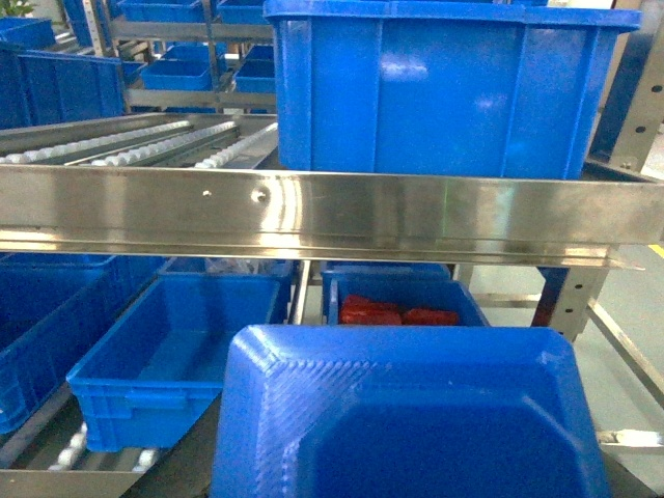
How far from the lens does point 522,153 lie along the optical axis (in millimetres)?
433

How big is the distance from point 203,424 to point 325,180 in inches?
14.39

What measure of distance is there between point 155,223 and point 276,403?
44.1 centimetres

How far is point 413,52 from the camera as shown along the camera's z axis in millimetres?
394

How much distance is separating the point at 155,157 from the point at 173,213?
35.8 centimetres

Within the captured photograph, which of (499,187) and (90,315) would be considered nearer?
(499,187)

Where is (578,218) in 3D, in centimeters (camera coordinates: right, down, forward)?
(25.4, -4.4, 44.8)

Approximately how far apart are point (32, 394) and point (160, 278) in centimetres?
35.7

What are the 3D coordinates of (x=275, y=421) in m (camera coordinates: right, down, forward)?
(-0.010, 0.024, 0.062)

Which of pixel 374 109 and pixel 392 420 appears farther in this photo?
pixel 374 109

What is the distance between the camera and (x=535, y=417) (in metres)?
0.063

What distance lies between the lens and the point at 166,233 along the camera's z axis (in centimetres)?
46.1

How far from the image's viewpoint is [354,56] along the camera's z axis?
39.6 cm

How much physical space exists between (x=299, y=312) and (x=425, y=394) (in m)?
1.171

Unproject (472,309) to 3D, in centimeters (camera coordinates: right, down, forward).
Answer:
(31.2, 12.0, 99.9)

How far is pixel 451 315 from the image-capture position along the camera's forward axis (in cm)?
106.0

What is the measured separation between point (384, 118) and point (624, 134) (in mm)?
350

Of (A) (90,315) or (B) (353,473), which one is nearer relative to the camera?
(B) (353,473)

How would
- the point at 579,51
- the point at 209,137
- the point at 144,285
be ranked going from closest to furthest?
the point at 579,51
the point at 209,137
the point at 144,285

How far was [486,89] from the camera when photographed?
407mm

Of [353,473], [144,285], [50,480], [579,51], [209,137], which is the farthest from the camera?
[144,285]

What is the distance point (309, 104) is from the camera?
1.344ft

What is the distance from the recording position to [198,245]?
46.4 cm
